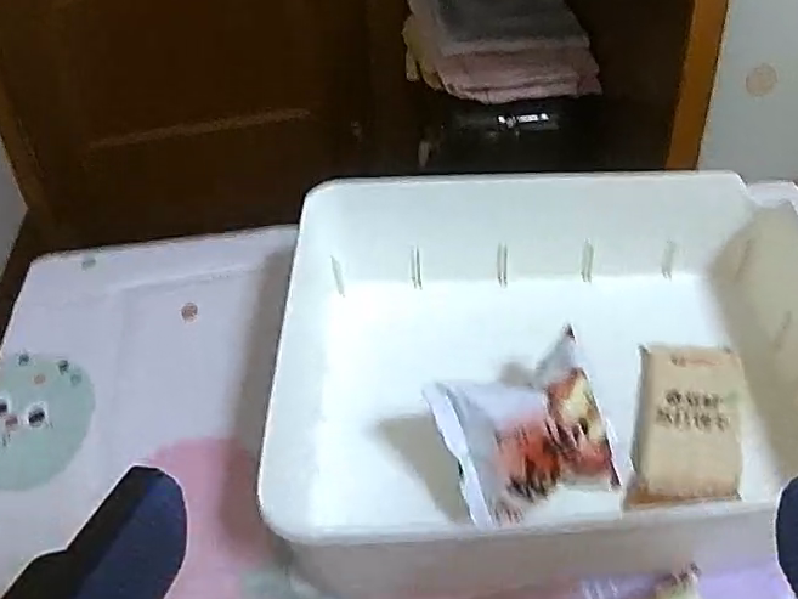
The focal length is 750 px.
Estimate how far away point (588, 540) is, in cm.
31.2
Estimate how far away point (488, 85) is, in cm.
116.9
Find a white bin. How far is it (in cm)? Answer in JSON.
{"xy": [447, 276], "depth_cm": 51.9}
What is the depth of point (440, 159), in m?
1.320
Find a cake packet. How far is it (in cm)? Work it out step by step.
Position in the image: (521, 441)
Edge pixels: (456, 459), (596, 404)
Size in pixels = sqrt((596 - 456)**2 + (459 - 404)**2) = 150 px
Actual size ~ 7.7 cm
Depth = focal length * actual size / size in pixels = 750 * 7.7 / 150 = 38.5 cm
